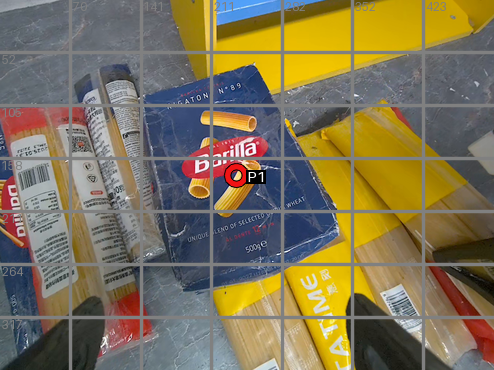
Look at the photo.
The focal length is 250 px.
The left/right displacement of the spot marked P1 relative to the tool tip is 1.3 centimeters right.
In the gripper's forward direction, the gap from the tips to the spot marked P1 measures 15.1 centimeters.
